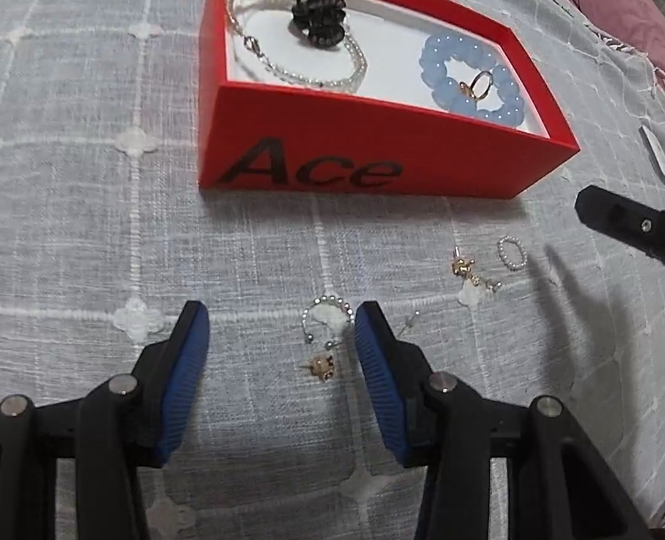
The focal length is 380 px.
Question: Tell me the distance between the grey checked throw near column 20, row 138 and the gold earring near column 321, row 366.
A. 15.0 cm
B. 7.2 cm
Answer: A

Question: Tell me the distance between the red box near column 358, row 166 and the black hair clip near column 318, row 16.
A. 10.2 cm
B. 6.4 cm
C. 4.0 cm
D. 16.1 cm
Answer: B

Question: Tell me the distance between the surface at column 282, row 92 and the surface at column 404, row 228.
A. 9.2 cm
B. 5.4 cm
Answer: A

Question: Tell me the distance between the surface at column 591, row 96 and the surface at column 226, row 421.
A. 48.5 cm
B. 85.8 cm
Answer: A

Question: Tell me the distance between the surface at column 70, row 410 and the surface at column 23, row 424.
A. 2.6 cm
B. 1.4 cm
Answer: B

